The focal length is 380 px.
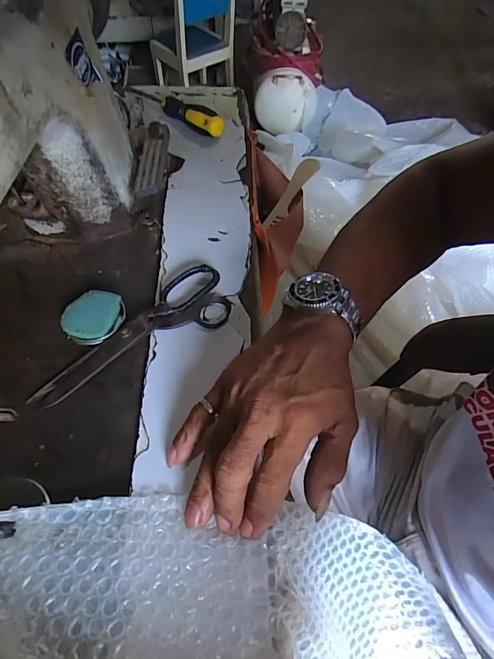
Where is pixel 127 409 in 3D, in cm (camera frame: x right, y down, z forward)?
(-9.8, 6.6, 31.0)

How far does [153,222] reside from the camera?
0.42 meters

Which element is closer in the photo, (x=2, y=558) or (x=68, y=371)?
(x=2, y=558)

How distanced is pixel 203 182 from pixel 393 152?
1.03 m

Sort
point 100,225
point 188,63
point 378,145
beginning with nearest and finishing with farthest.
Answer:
point 100,225 < point 378,145 < point 188,63

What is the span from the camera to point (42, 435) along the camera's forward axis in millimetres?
299

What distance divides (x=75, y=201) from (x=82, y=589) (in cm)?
32.0

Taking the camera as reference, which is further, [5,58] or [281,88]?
[281,88]

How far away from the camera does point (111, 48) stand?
2.01 meters

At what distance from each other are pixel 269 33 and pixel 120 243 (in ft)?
5.97

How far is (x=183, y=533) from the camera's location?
0.25 m

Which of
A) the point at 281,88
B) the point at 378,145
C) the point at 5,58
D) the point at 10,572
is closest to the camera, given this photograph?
the point at 5,58

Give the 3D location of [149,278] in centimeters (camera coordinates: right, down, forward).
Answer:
(-10.1, -5.2, 39.0)

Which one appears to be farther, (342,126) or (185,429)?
(342,126)

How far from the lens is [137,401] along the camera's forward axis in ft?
1.03

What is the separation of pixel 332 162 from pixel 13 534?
150.5 cm

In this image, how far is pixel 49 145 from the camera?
0.31m

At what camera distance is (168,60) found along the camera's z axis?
1.72 metres

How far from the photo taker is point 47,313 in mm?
359

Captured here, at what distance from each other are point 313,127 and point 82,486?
1685 millimetres

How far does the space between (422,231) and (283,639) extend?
330 millimetres

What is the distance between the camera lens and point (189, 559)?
243 millimetres

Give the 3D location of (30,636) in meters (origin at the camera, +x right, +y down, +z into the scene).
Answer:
(-0.127, 0.181, 0.222)
